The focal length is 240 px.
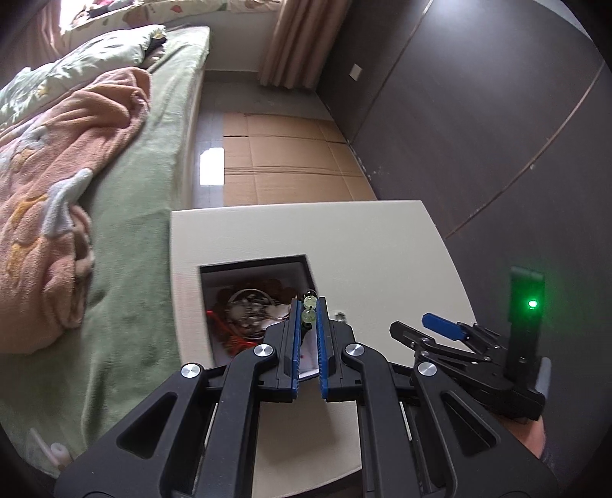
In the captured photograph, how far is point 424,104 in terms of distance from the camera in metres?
0.73

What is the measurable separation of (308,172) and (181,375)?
105.8 centimetres

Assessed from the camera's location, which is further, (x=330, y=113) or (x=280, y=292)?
(x=330, y=113)

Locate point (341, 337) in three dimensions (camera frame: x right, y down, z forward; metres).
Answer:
(0.014, 0.037, 0.089)

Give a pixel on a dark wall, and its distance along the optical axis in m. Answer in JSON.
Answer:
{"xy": [478, 115], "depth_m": 0.527}

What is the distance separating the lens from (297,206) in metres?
0.34

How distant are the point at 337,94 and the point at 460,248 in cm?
120.5

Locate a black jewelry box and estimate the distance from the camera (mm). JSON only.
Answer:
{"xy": [253, 268], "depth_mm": 221}

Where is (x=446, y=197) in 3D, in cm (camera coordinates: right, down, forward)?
(50.7, -17.4, 72.5)

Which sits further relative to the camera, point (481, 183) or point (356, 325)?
point (481, 183)

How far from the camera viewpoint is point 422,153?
799 millimetres

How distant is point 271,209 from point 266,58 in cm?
140.5

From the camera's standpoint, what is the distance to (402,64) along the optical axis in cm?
76.2

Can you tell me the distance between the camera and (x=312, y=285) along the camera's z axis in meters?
0.22

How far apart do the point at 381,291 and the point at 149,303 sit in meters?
0.29

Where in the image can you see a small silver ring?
(339, 315)

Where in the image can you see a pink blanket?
[57,184]

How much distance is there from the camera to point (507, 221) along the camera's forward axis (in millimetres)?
512

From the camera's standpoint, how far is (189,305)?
22.6 cm

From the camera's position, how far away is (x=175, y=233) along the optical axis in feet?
0.85

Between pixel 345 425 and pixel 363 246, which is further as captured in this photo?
pixel 363 246
